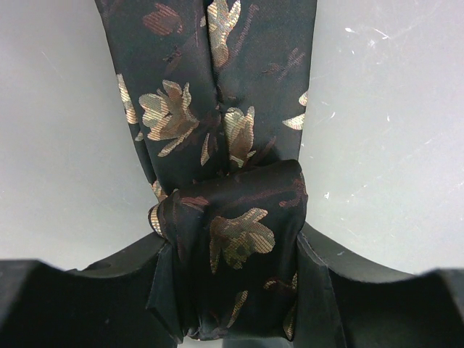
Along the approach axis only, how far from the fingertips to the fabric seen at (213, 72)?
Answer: 0.8 centimetres
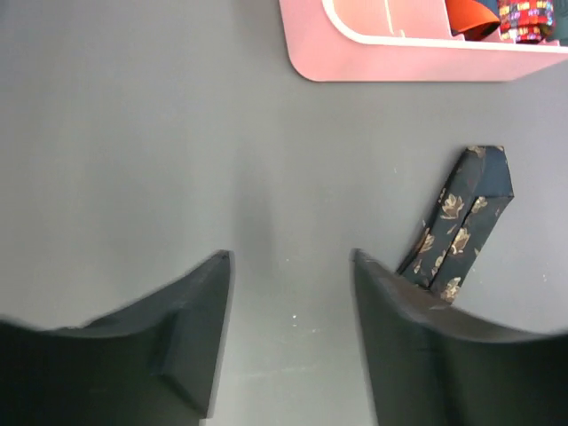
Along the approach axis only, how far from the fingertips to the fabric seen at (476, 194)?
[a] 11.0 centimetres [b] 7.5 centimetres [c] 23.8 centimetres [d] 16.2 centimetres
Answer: [d] 16.2 centimetres
